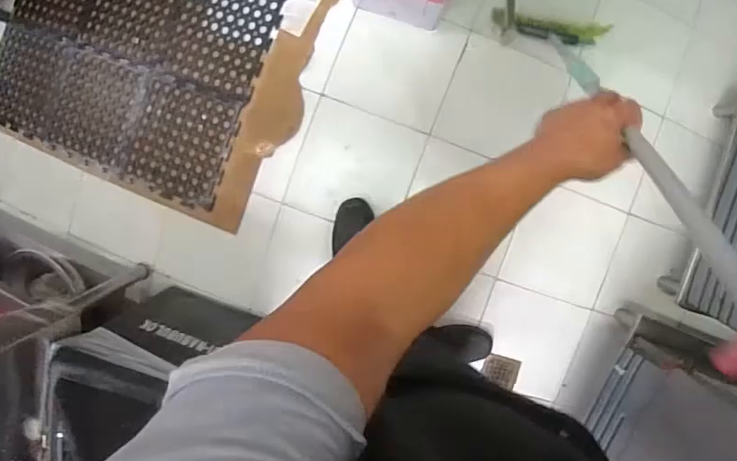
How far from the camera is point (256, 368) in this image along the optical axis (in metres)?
0.271

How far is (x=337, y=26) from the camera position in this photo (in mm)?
1431

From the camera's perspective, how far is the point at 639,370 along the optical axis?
3.688ft

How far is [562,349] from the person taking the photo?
1551 millimetres

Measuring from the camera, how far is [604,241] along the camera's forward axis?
1.503 metres

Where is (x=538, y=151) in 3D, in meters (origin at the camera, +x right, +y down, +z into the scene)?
(0.161, -0.076, 0.513)

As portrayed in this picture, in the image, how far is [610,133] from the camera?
543 mm

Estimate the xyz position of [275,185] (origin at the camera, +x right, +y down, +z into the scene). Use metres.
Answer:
(-0.251, -0.119, 1.486)

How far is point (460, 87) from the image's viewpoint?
1457 millimetres

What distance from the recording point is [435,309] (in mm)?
405

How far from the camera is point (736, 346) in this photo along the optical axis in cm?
25.2

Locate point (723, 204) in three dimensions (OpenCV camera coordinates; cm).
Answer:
(88.0, -6.4, 119.6)
